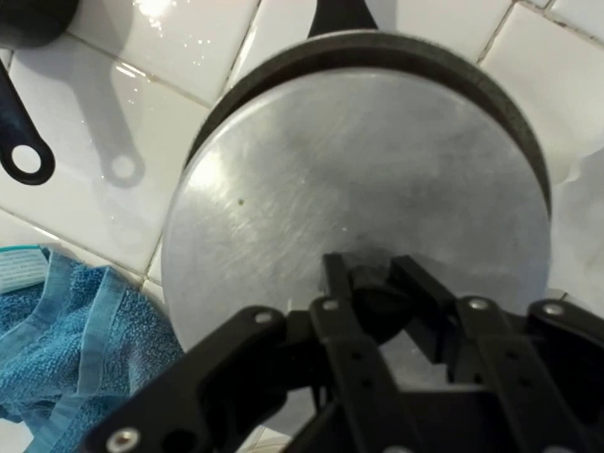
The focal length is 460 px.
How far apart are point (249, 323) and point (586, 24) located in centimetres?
21.8

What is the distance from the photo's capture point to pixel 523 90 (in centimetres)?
23.3

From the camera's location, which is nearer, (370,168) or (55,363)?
(370,168)

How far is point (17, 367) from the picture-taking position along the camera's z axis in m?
0.24

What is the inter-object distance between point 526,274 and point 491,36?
126 mm

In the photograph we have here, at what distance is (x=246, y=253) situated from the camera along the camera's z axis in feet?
0.56

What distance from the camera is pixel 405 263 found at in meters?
0.16

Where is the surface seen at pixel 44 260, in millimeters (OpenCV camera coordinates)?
(-151, 20, 267)

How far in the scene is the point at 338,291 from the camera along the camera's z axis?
5.44 inches

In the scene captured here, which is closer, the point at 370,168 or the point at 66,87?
the point at 370,168

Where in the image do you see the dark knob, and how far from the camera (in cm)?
(382, 310), 14.1 cm

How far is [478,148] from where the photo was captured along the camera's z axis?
0.16 m

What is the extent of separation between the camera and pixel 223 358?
0.10 metres

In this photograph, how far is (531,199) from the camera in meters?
0.16

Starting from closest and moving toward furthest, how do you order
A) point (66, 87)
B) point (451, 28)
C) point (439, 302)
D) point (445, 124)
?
point (439, 302)
point (445, 124)
point (451, 28)
point (66, 87)

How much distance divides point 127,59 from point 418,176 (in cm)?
17.3

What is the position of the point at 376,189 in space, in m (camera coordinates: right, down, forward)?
(0.026, -0.013, 0.159)

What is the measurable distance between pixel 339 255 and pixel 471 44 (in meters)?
0.14
